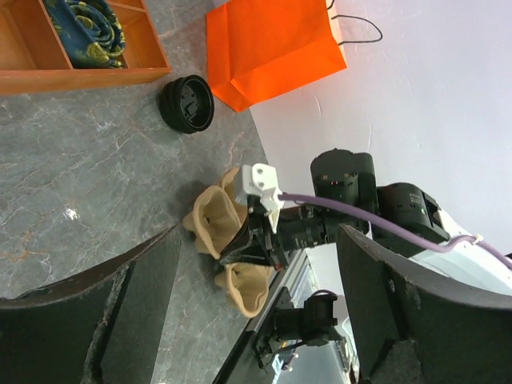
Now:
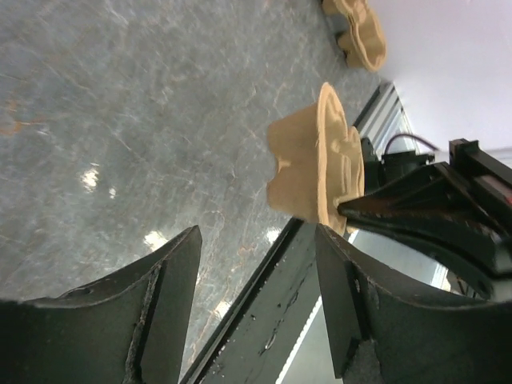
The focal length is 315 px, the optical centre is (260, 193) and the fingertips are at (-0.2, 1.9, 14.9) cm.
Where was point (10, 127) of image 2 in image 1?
[18, 255]
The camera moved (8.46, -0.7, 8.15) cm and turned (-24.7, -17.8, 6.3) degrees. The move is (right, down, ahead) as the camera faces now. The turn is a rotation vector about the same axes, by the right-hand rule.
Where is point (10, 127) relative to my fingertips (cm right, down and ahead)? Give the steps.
Match in image 1: (18, 255)
Lens distortion: small
Without the rotation = (18, 255) rotated by (24.7, 17.8, -6.3) degrees = (148, 135)
Parallax in x = 148 − 10 = 138 px
Pixels from centre = 148 − 260 = -112 px
Depth = (focal length × move right − pixels from centre × move ahead) / parallax = (315 × 8.46 − (-112) × 8.15) / 138 = (2664.9 − (-912.8)) / 138 = 3577.7 / 138 = 25.9 cm
Right of the camera ≈ -20.9 cm
Down from the camera ≈ -5.5 cm
Offset = (right, down, depth) − fingertips = (-20.9, -5.5, 25.9) − (-0.2, 1.9, 14.9) = (-20.7, -7.4, 11.0) cm
Would the fingertips close on that exact spot? no
